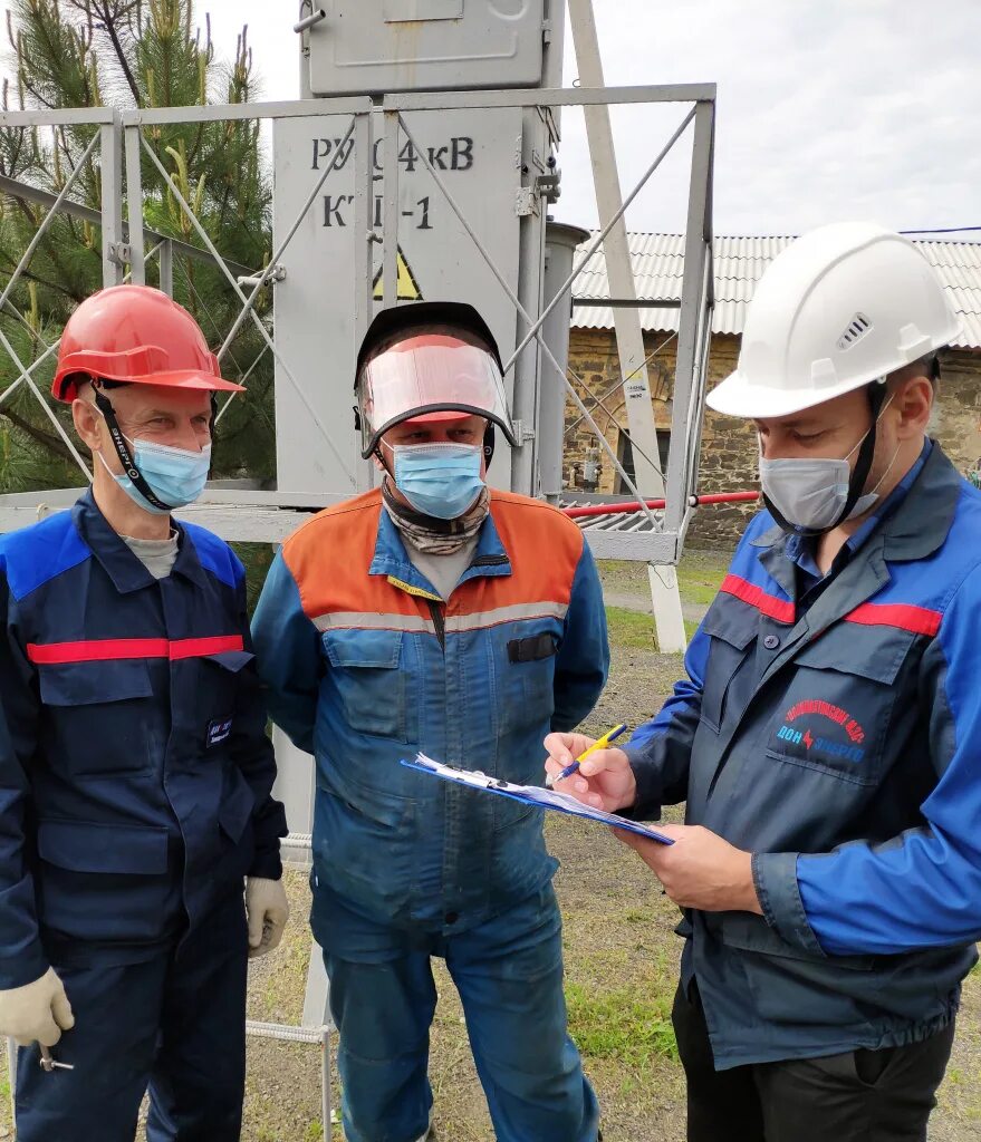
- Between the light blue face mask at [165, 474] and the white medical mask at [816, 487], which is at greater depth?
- the light blue face mask
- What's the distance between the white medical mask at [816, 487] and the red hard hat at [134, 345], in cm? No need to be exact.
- roughly 86 centimetres
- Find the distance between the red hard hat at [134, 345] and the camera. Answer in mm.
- roughly 1519 millimetres
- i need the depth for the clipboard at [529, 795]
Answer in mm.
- roughly 1288 millimetres
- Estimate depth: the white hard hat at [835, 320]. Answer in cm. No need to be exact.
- roughly 123 centimetres
